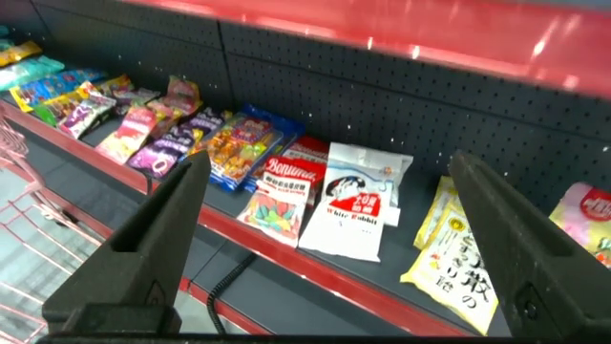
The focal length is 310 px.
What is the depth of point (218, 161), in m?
0.654
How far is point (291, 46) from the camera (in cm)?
63.6
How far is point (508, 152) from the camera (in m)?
0.553
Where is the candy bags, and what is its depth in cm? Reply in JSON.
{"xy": [277, 182], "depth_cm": 61.1}
